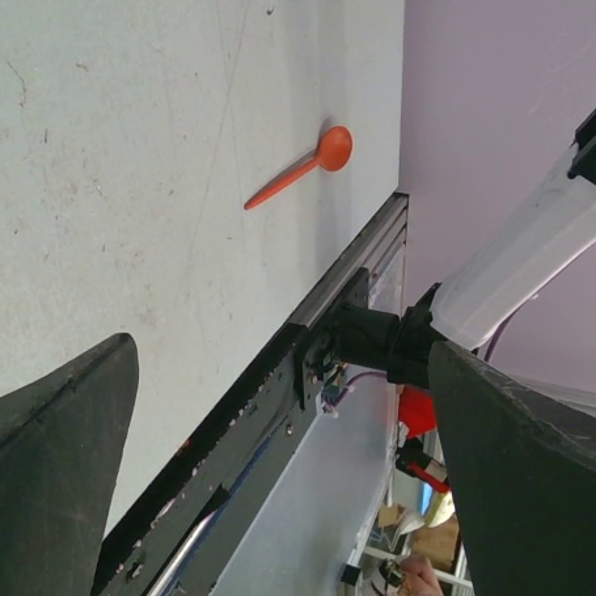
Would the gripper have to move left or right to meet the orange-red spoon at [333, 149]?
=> right
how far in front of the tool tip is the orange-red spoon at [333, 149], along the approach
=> 0.338 meters
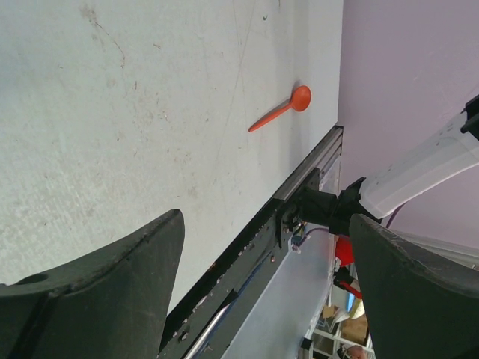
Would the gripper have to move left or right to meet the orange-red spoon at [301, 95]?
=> right
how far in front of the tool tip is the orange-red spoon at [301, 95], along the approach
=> 0.348 meters
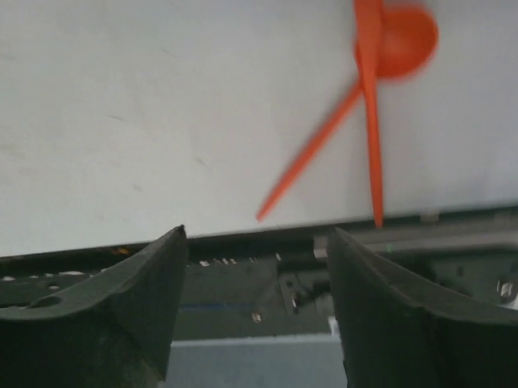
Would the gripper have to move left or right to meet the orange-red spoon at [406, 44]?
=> right
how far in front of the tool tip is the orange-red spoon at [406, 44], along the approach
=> 0.093 meters
